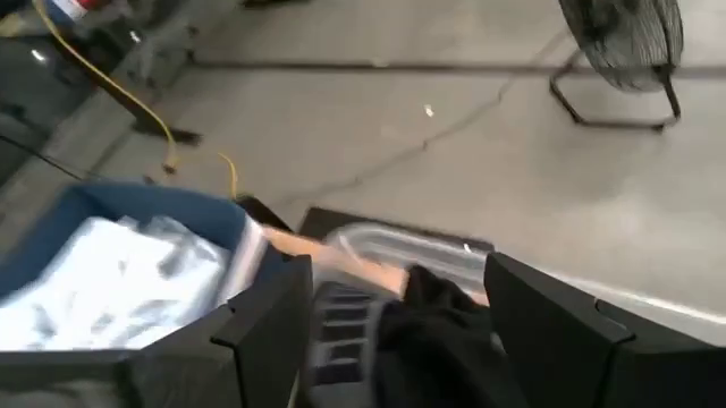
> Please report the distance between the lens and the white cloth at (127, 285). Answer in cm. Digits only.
30.1
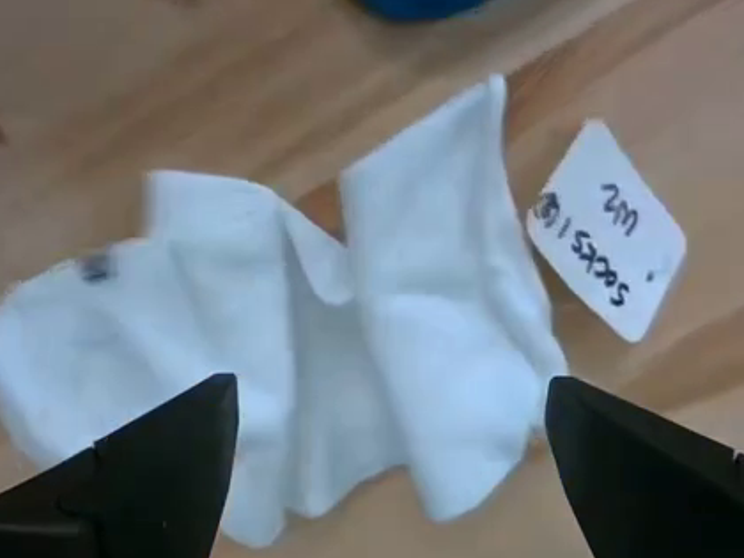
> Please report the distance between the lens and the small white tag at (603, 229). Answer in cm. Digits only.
15.1
